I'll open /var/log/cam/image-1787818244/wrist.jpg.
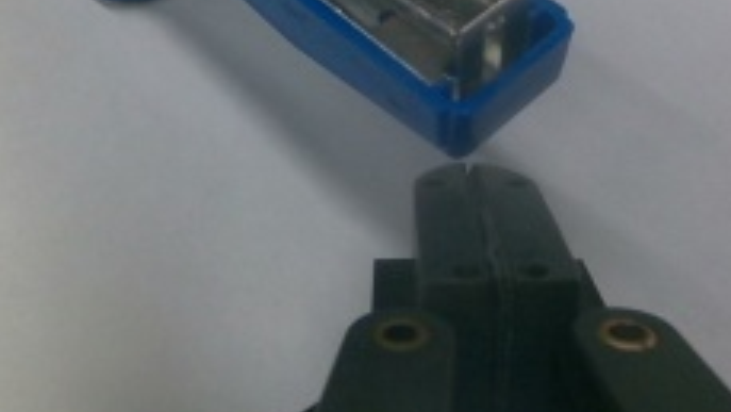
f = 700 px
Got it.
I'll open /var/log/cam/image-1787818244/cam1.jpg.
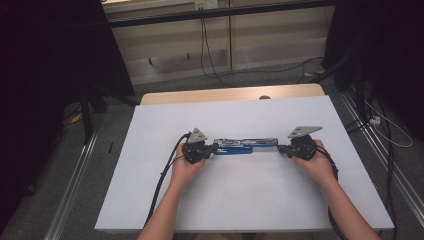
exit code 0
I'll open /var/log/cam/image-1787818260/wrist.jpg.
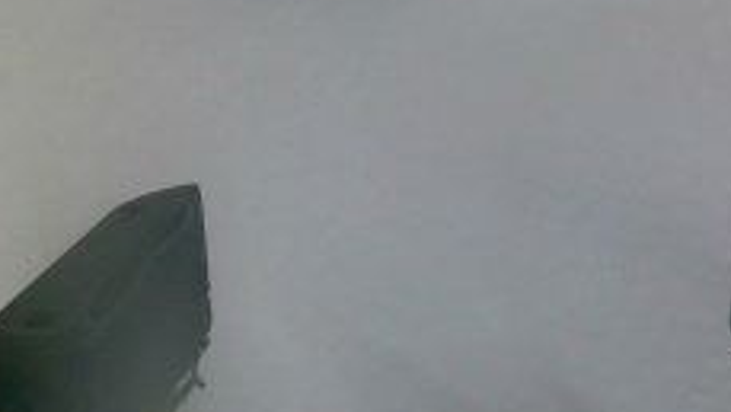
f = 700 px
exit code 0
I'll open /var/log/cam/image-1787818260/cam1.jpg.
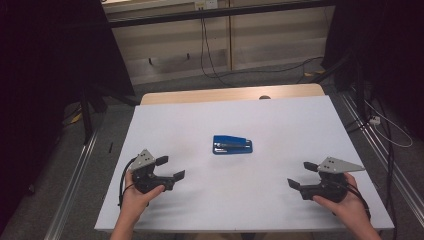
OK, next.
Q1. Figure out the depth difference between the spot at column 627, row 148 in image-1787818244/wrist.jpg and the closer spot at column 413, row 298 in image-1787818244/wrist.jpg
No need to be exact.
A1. 0.04 m

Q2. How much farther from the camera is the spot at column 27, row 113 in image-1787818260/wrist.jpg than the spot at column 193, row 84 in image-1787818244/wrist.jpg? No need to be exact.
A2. 0.08 m

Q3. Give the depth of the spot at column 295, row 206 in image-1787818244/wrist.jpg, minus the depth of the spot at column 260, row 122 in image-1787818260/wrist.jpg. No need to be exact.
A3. -0.08 m

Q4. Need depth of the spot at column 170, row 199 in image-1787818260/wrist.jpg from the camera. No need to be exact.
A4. 0.09 m

